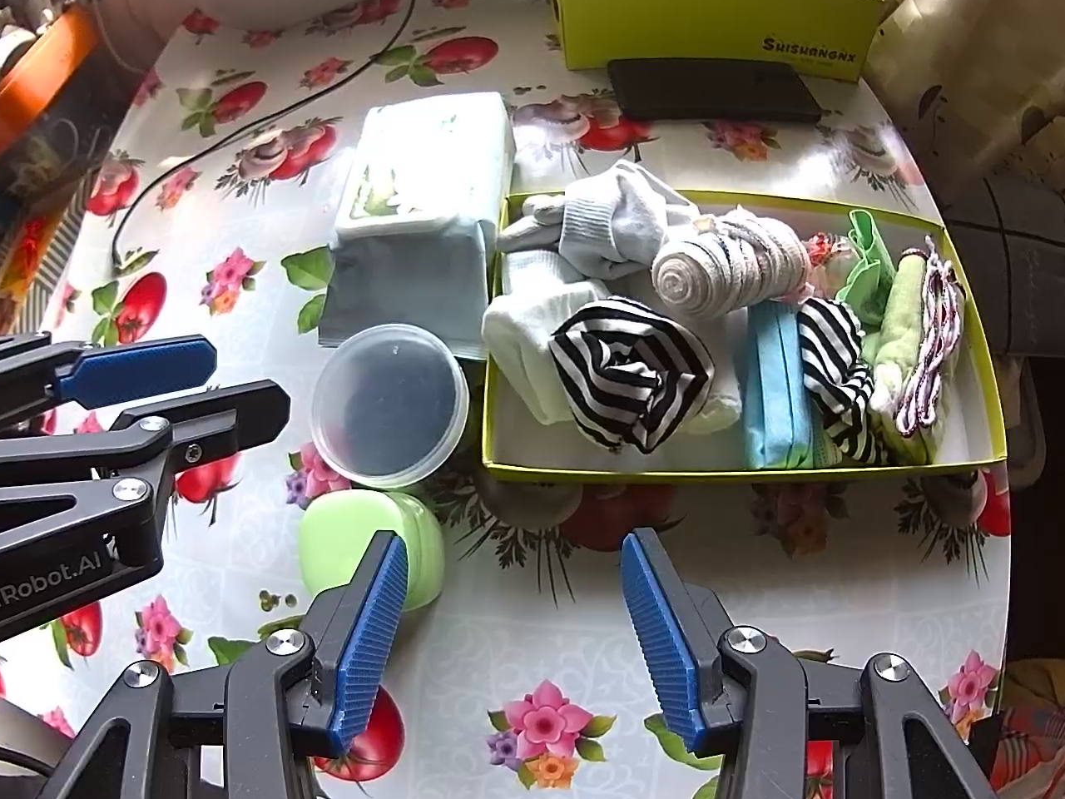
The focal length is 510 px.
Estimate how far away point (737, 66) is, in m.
0.32
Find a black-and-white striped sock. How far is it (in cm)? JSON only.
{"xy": [634, 371], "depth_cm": 19.9}
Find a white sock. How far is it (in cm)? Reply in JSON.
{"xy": [522, 319], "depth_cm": 21.5}
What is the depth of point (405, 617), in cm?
23.8
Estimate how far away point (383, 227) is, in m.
0.23
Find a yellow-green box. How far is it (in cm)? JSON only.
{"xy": [611, 14], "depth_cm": 29.7}
